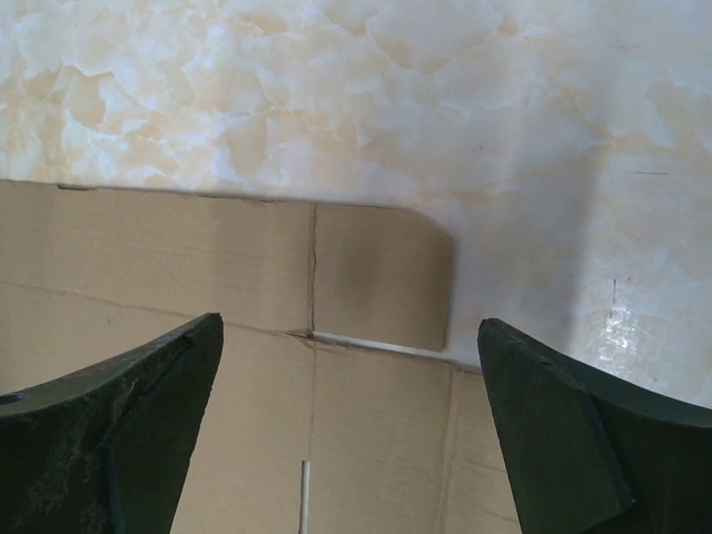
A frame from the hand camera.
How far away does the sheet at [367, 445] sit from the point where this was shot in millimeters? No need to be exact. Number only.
193
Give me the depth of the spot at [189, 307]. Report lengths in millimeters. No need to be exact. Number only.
215
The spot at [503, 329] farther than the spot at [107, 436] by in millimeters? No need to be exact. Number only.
49
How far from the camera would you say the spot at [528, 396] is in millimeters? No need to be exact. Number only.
108
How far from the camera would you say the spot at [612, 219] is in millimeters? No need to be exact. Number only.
150
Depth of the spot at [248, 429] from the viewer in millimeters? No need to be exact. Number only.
214
